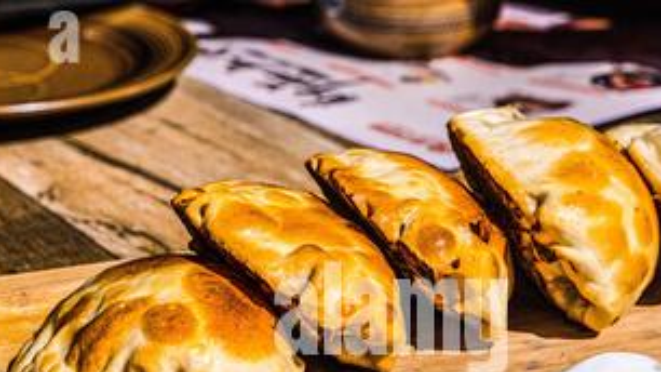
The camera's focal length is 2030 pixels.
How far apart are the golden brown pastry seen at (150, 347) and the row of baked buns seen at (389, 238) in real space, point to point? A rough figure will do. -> Around 12cm.
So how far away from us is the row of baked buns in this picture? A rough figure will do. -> Around 86cm.
